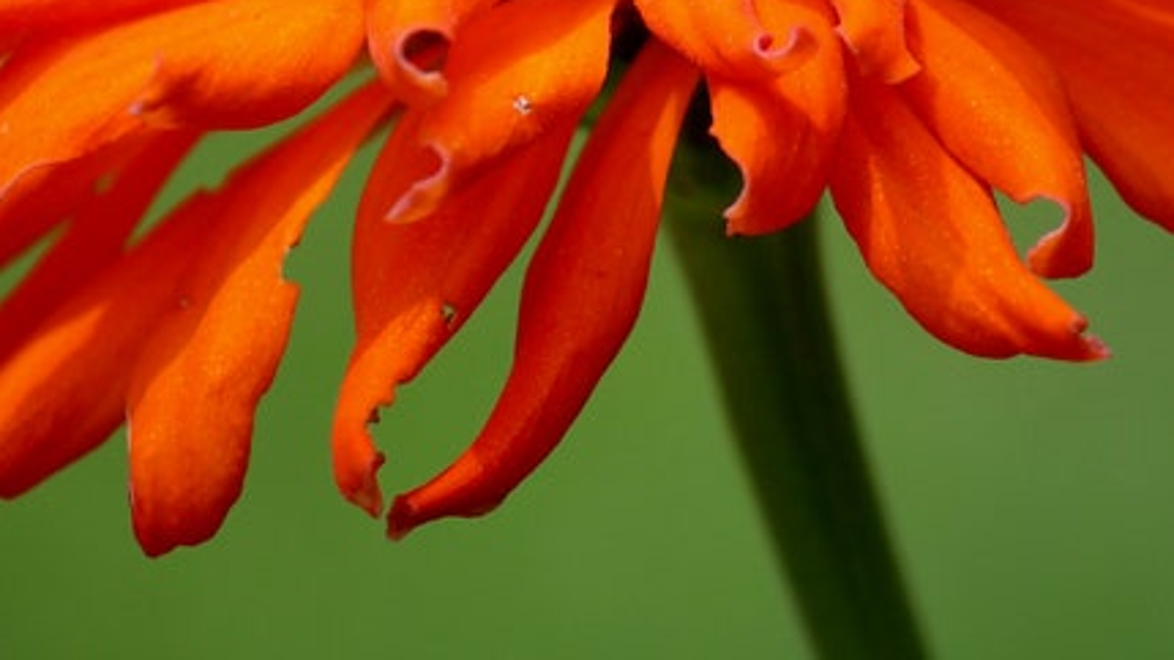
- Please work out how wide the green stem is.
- Around 0.6cm
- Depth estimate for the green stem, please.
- Around 18.5cm
